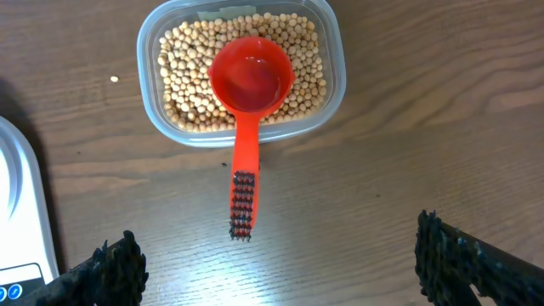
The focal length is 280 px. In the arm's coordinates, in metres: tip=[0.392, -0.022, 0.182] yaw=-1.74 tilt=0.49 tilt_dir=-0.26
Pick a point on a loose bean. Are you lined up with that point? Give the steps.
Loose bean: pixel (114, 80)
Spot straight below the gripper: (260, 196)
Gap right in the picture ≈ -0.151 m
Gap up in the picture ≈ 0.118 m
Picture right, in the arm's axes = (cos(yaw), sin(yaw)) = (cos(-1.74), sin(-1.74)) = (-0.168, -0.986)
Picture up, in the arm's axes = (-sin(yaw), cos(yaw)) = (0.986, -0.168)
Move = gap right × picture right + gap up × picture up = -0.151 × (-0.168, -0.986) + 0.118 × (0.986, -0.168) = (0.142, 0.129) m
New position = tip + move = (0.392, -0.022) + (0.142, 0.129) = (0.534, 0.107) m
Length of the move = √(0.142² + 0.129²) = 0.192 m
Lined up (within 0.02 m)? 0.192 ≥ 0.02, so no
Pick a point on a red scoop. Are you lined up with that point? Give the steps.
Red scoop: pixel (251, 76)
Spot straight below the gripper: (260, 196)
Gap right in the picture ≈ -0.009 m
Gap up in the picture ≈ 0.103 m
Picture right, in the arm's axes = (cos(yaw), sin(yaw)) = (cos(-1.74), sin(-1.74)) = (-0.168, -0.986)
Picture up, in the arm's axes = (-sin(yaw), cos(yaw)) = (0.986, -0.168)
Move = gap right × picture right + gap up × picture up = -0.009 × (-0.168, -0.986) + 0.103 × (0.986, -0.168) = (0.103, -0.008) m
New position = tip + move = (0.392, -0.022) + (0.103, -0.008) = (0.495, -0.030) m
Length of the move = √(0.103² + (-0.008)²) = 0.103 m
Lined up (within 0.02 m)? 0.103 ≥ 0.02, so no
